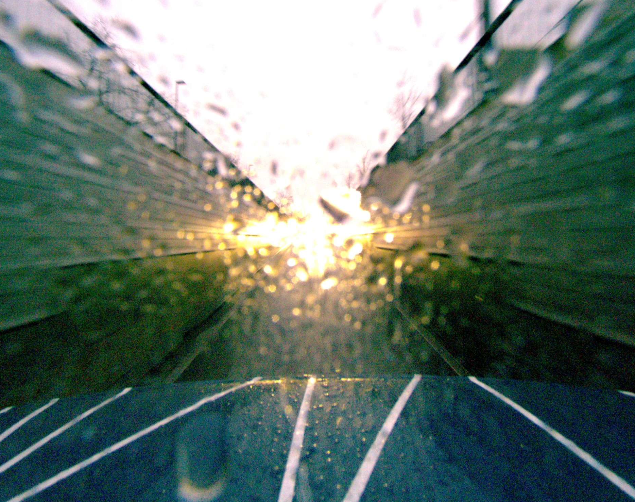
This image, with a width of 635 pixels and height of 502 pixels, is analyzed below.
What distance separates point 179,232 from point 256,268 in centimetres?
424

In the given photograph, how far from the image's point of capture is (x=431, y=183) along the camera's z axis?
555 cm

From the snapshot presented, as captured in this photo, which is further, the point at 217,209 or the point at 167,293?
the point at 217,209

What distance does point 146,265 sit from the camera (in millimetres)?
5013

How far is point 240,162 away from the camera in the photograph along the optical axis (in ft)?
190

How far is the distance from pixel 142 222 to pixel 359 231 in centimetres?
1095

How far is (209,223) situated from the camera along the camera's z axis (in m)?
7.99

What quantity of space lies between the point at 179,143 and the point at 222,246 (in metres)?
3.32

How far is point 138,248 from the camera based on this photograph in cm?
481

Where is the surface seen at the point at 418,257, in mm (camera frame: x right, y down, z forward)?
(2032, 130, 6265)

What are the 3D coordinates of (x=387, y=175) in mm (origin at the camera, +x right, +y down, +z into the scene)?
(2270, -2433, 9806)

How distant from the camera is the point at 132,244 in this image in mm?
4630

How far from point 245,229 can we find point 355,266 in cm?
466

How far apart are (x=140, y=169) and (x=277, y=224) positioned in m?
17.4

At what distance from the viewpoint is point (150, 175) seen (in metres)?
5.02

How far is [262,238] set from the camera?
16.2 meters

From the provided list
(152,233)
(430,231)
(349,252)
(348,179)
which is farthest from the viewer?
(348,179)

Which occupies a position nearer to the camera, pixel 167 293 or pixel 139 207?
pixel 139 207

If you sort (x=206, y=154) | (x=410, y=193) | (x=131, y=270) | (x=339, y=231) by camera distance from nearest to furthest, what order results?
(x=131, y=270) → (x=410, y=193) → (x=206, y=154) → (x=339, y=231)

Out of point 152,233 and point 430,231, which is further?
point 430,231

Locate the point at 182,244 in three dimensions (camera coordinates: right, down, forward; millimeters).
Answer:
(-2793, -150, 6393)

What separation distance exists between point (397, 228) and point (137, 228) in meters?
5.77

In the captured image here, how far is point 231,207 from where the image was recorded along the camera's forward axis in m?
10.1
